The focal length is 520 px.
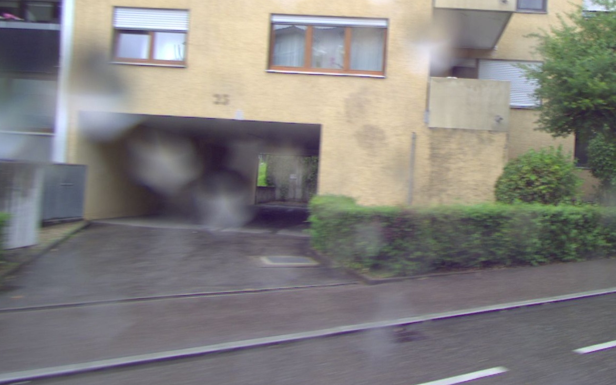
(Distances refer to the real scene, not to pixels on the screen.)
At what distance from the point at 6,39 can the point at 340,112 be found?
28.4 ft

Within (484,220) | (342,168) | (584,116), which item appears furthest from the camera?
(342,168)

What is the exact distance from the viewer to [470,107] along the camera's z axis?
1199cm

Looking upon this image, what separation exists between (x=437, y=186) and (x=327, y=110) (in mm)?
3219

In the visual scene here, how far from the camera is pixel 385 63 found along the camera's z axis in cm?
1241

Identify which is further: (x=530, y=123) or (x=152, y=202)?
(x=152, y=202)

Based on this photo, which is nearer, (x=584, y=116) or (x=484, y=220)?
(x=484, y=220)

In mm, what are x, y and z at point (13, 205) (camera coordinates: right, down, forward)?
(-4377, 185, 8554)

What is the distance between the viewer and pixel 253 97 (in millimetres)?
13038

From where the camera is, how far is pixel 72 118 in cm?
1400

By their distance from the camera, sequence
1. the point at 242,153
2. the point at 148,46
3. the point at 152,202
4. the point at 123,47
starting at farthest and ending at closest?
the point at 242,153 > the point at 152,202 > the point at 123,47 > the point at 148,46

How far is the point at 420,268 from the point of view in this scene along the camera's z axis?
797 cm

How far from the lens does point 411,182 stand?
1228 centimetres

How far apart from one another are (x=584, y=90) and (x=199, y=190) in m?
14.9

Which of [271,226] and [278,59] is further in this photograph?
[271,226]

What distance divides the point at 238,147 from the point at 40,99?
1069 cm

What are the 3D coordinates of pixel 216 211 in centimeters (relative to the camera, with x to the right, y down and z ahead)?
(-329, 65, 1983)

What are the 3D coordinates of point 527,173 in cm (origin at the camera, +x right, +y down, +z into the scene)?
(449, -38, 1011)

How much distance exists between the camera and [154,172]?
59.2 ft

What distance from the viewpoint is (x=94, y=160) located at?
14.9 m

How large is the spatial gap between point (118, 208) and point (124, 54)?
4.60 metres

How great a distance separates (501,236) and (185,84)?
8609 mm

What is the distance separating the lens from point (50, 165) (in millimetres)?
12365
